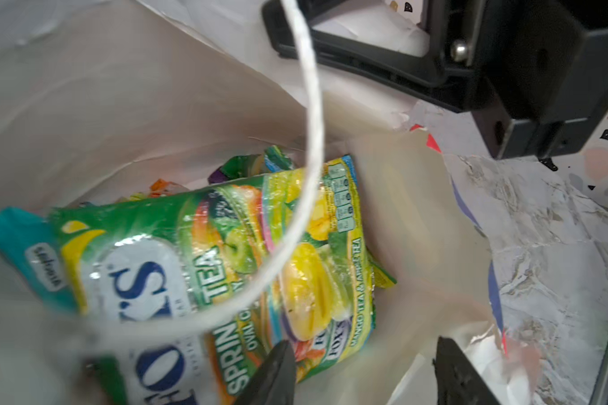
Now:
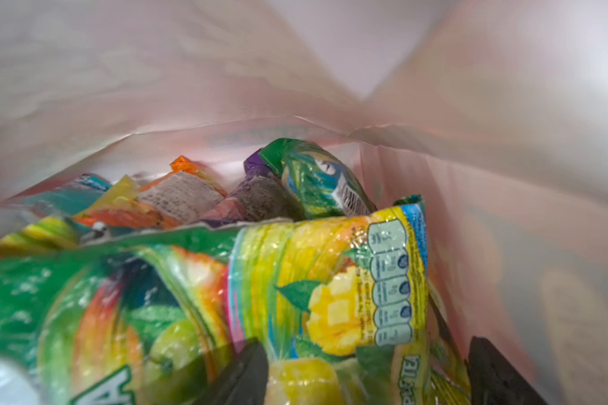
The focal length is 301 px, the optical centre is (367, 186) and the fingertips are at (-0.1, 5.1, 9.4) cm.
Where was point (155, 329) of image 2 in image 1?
[226, 229]
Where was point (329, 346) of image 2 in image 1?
[314, 233]
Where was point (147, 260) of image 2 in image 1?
[219, 192]
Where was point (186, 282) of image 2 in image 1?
[241, 201]
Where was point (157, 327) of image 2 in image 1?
[227, 228]
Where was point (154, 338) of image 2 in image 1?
[226, 233]
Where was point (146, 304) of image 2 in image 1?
[220, 216]
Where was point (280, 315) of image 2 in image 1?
[287, 220]
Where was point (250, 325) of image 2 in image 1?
[272, 227]
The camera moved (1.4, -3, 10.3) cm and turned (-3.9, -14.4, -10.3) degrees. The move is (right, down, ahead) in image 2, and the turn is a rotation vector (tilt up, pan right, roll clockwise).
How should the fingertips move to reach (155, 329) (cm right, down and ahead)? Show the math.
In image 1: (226, 229)
Lens distortion: small
Without the rotation = (226, 229) rotated by (3.9, 14.4, 10.3) degrees = (307, 188)
Disparity in x = 307 - 155 = 152 px
Pixels from centre = 307 - 367 = -60 px
Depth = (focal length * move right - pixels from centre * move ahead) / disparity = (301 * 1.4 - (-60) * 10.3) / 152 = (421.4 - (-618)) / 152 = 1039.4 / 152 = 6.8 cm
Right of the camera: about -4.8 cm
Down from the camera: about 3.0 cm
Offset = (right, down, depth) - fingertips = (-4.8, 3.0, 6.8) - (-0.1, 5.1, 9.4) = (-4.7, -2.1, -2.6) cm
Is that point where the fingertips would close? no
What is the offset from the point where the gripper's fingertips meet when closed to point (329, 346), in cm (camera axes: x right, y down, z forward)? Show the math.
In image 1: (314, 233)
Lens distortion: small
Without the rotation = (314, 233) rotated by (3.9, 14.4, 10.3) degrees = (384, 208)
Disparity in y = 208 - 346 = -138 px
Pixels from centre = 208 - 186 = 22 px
Depth = (focal length * move down - pixels from centre * move ahead) / disparity = (301 * (-3) - 22 * 10.3) / (-138) = (-903 - 226.6) / (-138) = -1129.6 / (-138) = 8.2 cm
Right of the camera: about -1.0 cm
Down from the camera: about 4.0 cm
Offset = (right, down, depth) - fingertips = (-1.0, 4.0, 8.2) - (-0.1, 5.1, 9.4) = (-0.9, -1.1, -1.2) cm
Is that point where the fingertips would close? maybe
